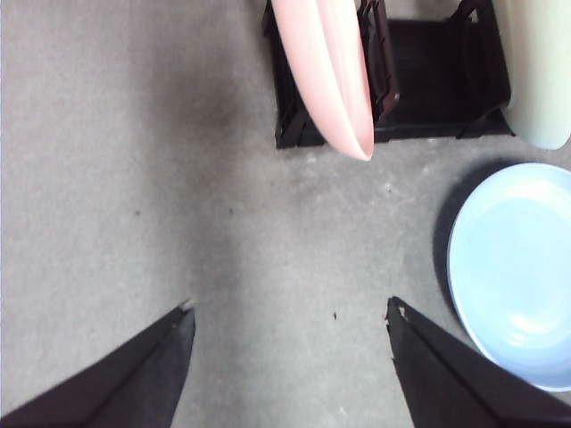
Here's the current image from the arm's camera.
<question>How far must I translate sideways so my jaws align with the pink plate near column 331, row 72? (in cm)</question>
<answer>Right: 1.9 cm</answer>
<question>Which way should I jog the tool to line it up with the blue plate near column 518, row 277, left or right?
1) right
2) left</question>
<answer>1</answer>
<question>How far vertically does the pink plate near column 331, row 72 sit from the gripper's forward line, in the gripper's own frame?
1) up: 6.6 cm
2) down: 6.6 cm</question>
<answer>1</answer>
